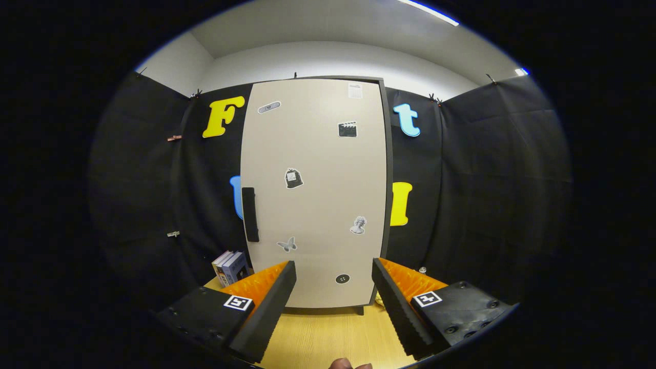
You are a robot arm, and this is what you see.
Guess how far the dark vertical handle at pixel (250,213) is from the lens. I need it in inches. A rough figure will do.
13in

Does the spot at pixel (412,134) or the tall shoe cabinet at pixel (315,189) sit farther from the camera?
The spot at pixel (412,134)

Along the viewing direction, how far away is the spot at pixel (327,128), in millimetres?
353mm

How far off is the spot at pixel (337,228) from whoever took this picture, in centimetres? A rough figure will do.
37cm

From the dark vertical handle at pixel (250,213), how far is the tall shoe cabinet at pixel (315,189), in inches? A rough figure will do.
6in

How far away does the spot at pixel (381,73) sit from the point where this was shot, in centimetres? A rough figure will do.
97cm

